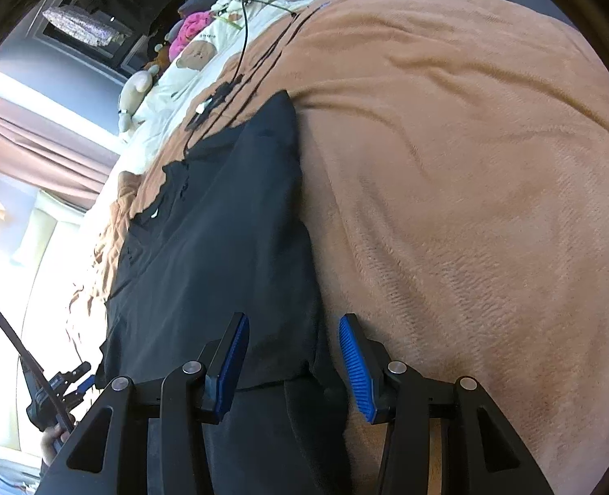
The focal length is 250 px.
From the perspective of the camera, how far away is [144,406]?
0.058 metres

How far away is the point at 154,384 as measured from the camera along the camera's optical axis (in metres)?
0.067

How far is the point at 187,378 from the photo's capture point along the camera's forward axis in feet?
0.226

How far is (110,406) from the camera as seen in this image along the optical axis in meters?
0.050

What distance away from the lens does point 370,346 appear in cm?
9.3

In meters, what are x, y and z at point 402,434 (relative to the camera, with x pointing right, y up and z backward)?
(0.027, -0.049, -0.051)

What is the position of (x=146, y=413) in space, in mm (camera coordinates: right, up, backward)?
(-52, -55, -59)

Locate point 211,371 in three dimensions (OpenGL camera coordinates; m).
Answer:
(-0.031, -0.041, -0.074)

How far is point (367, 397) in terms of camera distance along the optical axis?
7.2 centimetres

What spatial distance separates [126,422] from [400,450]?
75 millimetres

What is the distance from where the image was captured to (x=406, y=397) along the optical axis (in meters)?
0.064

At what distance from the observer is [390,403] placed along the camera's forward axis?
6.5 centimetres

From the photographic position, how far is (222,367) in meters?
0.077
